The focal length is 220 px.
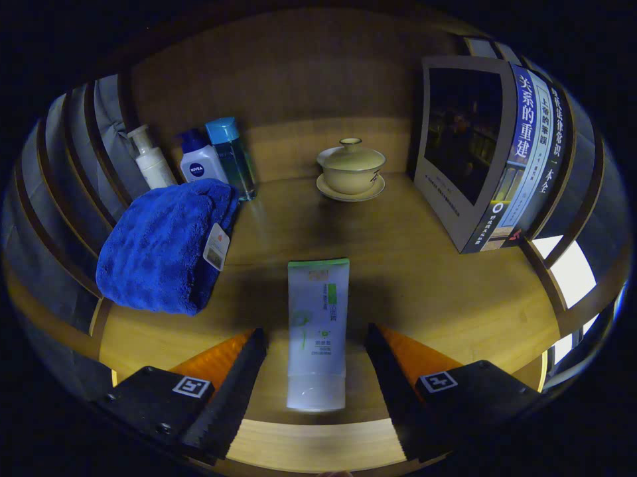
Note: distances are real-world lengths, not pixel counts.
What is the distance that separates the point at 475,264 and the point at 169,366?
13.75 inches

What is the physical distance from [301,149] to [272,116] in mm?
83

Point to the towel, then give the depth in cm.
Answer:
[166,247], 17.7 cm

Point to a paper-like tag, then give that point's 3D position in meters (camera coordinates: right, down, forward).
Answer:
[216, 247], at (-0.113, 0.011, 0.223)

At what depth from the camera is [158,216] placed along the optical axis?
214 millimetres

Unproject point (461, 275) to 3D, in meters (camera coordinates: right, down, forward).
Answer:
(0.155, 0.044, 0.195)

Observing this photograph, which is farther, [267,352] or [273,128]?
[273,128]

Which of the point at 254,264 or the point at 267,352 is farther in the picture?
the point at 254,264

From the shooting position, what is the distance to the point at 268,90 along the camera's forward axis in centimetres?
24.9

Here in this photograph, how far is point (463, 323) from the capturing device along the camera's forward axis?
15.4 centimetres

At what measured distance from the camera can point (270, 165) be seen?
0.360 meters

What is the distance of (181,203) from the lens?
21.8 cm

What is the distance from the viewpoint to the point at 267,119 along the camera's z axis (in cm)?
29.0

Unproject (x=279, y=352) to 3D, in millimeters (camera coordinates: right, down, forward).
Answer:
(-32, 108, 156)

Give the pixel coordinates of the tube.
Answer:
(317,332)

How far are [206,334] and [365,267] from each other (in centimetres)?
17.7

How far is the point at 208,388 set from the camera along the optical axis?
0.059 m

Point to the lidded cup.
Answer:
[350,169]

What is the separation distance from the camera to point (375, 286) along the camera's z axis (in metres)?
0.200

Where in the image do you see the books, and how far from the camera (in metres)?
[482,153], 0.149 metres

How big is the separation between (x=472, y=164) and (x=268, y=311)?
26.4cm

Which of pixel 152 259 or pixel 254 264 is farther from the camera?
pixel 254 264

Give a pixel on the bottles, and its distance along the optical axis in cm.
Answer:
(202, 163), 27.3 cm
